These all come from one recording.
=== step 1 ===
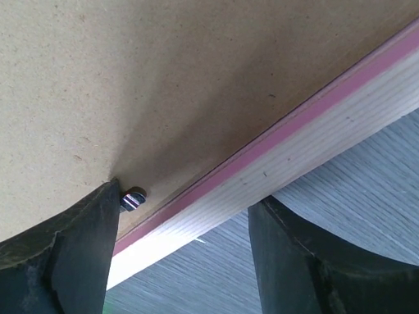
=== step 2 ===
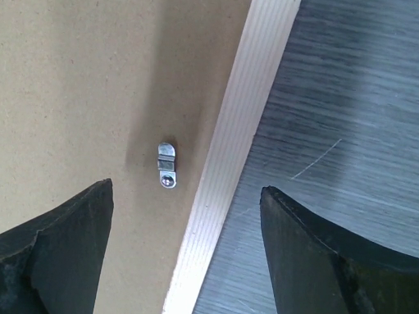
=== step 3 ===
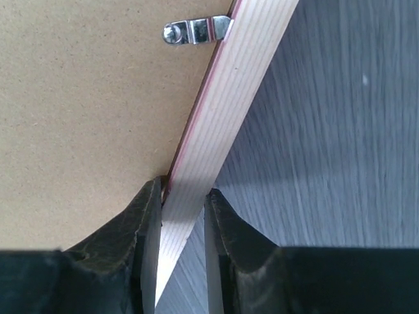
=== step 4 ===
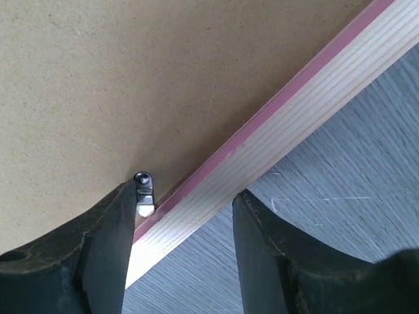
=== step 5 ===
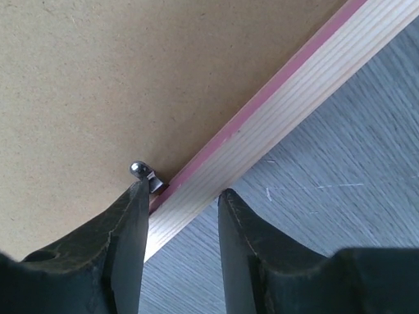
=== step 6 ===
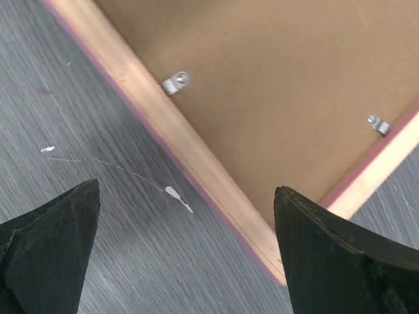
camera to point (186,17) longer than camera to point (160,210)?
no
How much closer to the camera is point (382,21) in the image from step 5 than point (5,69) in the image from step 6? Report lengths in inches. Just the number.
3.6
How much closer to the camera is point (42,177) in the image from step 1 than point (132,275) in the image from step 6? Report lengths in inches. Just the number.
3.0
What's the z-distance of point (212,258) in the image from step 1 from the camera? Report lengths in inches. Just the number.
7.6
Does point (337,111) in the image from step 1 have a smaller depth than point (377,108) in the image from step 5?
yes
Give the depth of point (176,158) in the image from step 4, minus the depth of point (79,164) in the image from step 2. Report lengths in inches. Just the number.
-1.4
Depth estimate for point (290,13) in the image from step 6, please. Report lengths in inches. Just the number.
8.8
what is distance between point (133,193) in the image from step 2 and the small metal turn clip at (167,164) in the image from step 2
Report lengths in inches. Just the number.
1.1
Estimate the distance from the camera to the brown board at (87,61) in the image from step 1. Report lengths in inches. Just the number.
4.7
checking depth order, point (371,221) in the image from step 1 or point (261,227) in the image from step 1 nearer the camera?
point (261,227) in the image from step 1
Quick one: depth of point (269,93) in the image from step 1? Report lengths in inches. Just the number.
4.7
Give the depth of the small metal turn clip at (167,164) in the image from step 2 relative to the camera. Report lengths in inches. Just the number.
6.7
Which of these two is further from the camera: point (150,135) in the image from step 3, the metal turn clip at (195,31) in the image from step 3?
point (150,135) in the image from step 3
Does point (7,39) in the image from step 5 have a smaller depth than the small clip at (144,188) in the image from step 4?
yes
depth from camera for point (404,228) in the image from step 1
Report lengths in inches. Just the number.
6.2
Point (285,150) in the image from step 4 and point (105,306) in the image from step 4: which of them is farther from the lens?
point (285,150) in the image from step 4
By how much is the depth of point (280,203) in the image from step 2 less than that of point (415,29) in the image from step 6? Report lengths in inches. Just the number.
5.1
